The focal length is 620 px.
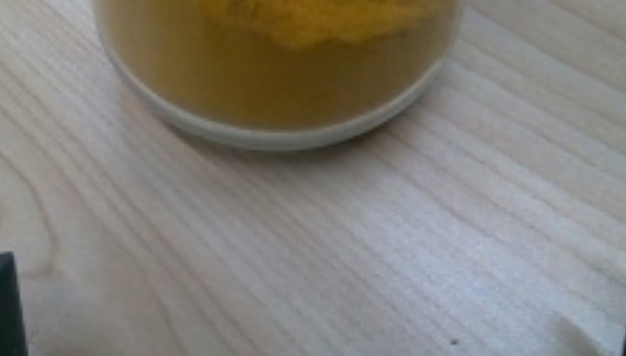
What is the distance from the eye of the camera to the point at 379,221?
0.121 meters

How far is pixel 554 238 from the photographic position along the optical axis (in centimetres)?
12.0

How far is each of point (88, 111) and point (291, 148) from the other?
4.6 cm

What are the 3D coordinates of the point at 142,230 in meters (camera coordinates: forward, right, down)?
(0.118, -0.034, 0.010)

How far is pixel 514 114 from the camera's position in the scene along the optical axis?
135mm

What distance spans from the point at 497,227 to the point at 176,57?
6.9cm

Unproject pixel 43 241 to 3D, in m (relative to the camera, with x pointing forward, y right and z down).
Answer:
(0.116, -0.053, 0.012)

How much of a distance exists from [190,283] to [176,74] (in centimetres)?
3.9

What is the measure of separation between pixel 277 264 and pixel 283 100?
1.20 inches

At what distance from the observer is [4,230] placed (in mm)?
116

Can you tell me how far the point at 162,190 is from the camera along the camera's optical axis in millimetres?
122

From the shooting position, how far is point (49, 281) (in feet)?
0.366

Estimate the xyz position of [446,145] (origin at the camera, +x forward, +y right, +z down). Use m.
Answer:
(0.131, 0.027, -0.006)

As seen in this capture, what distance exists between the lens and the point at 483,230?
0.397ft

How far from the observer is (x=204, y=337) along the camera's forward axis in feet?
0.353

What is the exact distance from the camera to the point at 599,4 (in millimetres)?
153

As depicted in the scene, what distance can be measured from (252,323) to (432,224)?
40 millimetres

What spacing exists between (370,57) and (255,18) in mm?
23
